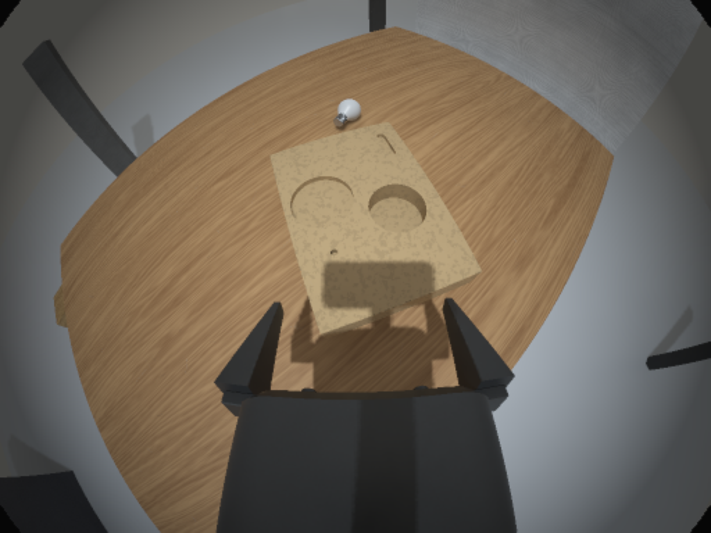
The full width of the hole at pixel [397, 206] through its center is 1.8 inches.
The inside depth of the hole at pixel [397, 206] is 0.8 inches.
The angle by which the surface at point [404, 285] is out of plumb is 90 degrees.
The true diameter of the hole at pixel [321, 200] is 2.0 inches.
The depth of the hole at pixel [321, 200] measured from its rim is 0.2 inches.
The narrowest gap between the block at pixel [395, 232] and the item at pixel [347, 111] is 1.2 inches.
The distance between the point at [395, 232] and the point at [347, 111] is 6.4 inches.
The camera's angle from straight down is 22 degrees.
